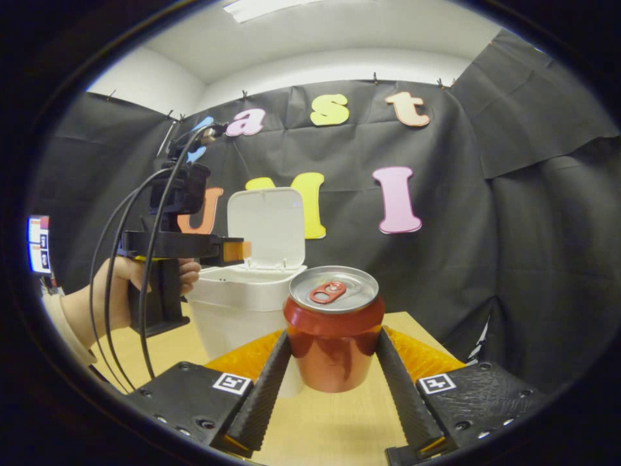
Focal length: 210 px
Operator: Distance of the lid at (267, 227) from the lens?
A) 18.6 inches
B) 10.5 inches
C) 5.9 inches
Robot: A)
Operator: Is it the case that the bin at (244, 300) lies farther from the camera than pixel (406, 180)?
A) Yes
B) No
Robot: B)
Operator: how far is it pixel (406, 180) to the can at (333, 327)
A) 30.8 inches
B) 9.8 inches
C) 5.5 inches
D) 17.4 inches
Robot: A)
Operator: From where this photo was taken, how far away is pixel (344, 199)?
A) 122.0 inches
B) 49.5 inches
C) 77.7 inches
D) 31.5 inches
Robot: D)
